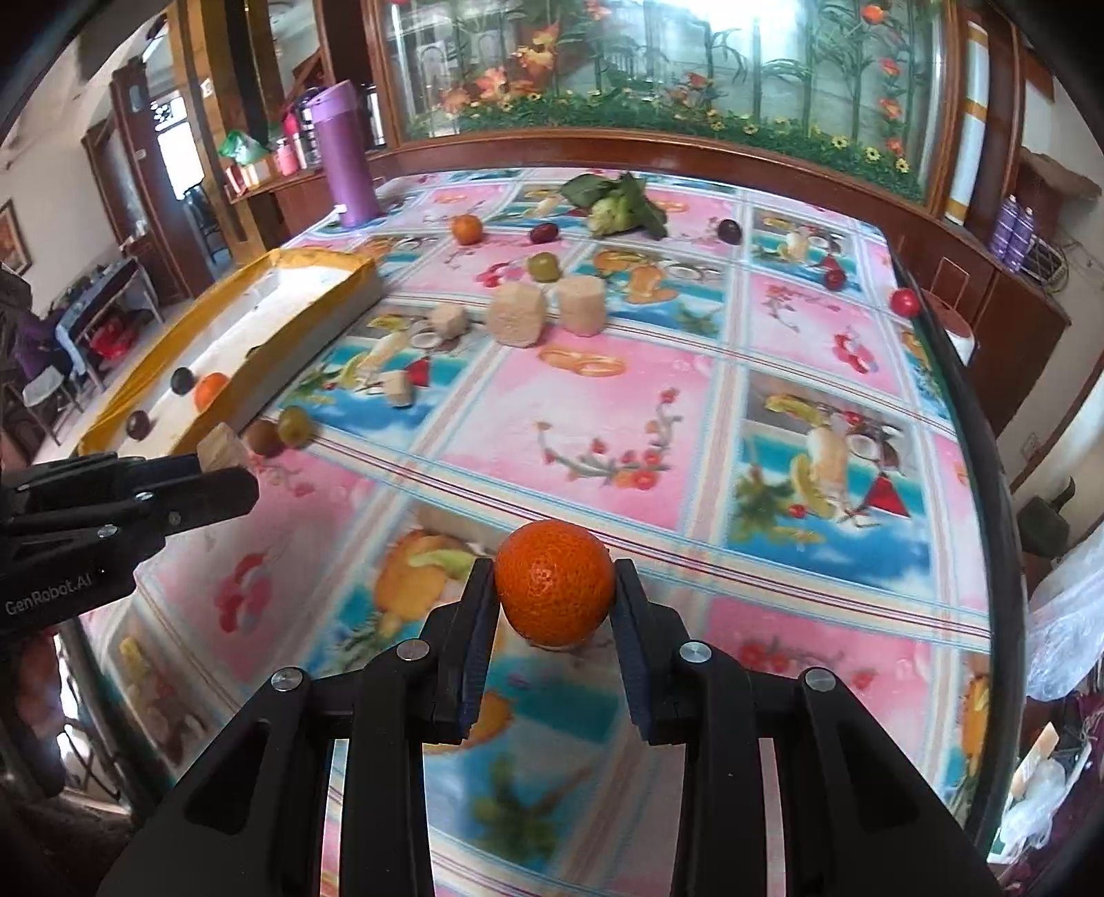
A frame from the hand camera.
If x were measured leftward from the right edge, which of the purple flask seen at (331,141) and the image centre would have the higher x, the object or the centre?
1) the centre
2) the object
2
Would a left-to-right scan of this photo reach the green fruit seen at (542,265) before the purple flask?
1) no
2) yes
1
